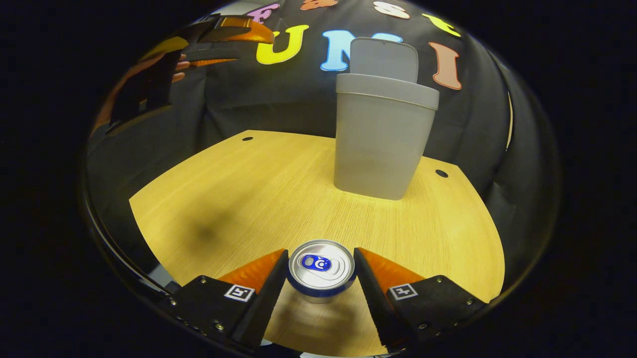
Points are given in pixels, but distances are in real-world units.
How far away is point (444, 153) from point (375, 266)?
0.773 meters

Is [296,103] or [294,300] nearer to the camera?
[294,300]

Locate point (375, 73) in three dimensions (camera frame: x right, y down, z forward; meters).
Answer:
(0.158, -0.356, 0.320)

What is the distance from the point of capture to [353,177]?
329mm

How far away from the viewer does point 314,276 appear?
0.367 ft

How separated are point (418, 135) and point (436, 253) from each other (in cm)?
24.9

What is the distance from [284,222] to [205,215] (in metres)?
0.181

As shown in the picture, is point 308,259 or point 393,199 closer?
point 308,259

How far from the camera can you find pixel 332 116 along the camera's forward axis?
2.002ft

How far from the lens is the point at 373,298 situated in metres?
0.074

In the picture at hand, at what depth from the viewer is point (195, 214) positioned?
0.266m

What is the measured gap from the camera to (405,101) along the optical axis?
195mm

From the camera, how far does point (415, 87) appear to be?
171 millimetres

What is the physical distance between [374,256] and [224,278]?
5.07 inches

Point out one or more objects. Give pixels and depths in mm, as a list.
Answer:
- grey bin (380,144): 263 mm
- wooden table (239,194): 333 mm
- pop can (321,269): 117 mm

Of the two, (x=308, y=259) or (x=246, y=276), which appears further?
(x=308, y=259)

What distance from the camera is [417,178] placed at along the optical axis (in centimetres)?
41.3

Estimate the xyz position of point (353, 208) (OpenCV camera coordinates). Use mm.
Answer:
(68, 57, 313)
